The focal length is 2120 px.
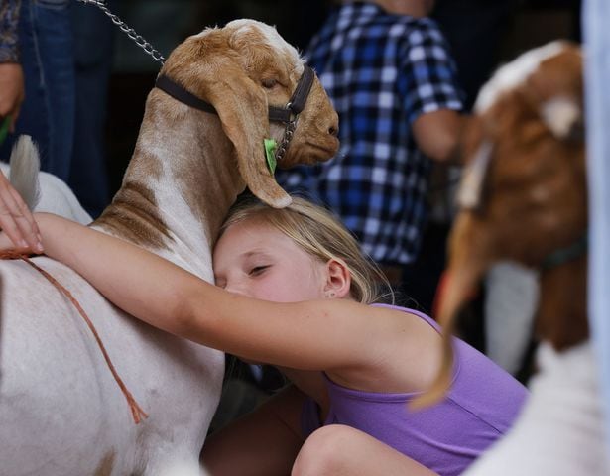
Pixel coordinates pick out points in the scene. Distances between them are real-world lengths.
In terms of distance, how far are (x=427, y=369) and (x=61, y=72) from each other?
9.16 feet

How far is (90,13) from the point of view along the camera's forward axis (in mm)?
7555

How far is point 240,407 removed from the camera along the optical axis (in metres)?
6.37

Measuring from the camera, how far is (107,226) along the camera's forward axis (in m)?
4.23

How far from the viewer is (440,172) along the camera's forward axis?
7.23 m

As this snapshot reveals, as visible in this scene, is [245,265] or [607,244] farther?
[245,265]

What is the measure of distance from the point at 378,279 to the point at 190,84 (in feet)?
3.55

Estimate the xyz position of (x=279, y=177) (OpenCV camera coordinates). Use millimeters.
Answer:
(-90, -214, 7418)

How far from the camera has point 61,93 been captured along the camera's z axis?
6.57 m

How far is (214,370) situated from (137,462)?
0.37 meters

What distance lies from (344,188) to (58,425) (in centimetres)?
349

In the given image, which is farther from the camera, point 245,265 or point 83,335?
point 245,265

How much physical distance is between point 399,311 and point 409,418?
0.22 metres

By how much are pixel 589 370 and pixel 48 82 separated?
4.24 m

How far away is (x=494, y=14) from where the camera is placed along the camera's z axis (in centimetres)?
816

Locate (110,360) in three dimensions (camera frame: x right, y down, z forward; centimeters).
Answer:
(-35, 22, 381)

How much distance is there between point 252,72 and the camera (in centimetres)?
432

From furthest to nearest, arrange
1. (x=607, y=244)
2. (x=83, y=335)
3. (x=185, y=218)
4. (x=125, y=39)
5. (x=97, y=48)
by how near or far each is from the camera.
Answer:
1. (x=125, y=39)
2. (x=97, y=48)
3. (x=185, y=218)
4. (x=83, y=335)
5. (x=607, y=244)

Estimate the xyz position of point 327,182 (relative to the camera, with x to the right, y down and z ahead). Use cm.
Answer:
(8, -18, 703)

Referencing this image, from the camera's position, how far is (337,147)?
4750 mm

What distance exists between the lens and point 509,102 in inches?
95.3

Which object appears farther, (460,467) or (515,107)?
(460,467)

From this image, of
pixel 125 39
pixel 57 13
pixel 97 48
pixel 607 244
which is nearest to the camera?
pixel 607 244
